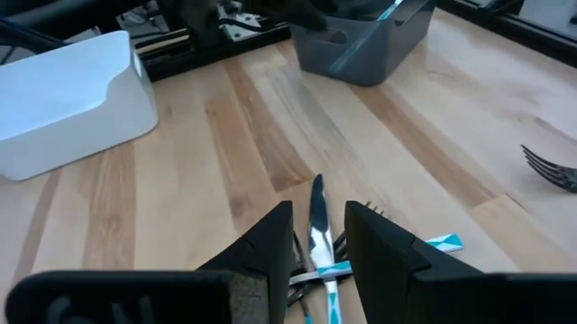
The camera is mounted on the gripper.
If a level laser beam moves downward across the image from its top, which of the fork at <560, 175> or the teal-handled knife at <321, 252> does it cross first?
the fork
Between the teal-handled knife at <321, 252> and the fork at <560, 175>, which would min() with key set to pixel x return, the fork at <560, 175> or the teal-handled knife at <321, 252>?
the teal-handled knife
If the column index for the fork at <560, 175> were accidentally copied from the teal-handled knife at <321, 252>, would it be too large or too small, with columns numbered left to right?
too small
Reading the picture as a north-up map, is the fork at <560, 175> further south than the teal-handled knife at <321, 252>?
no
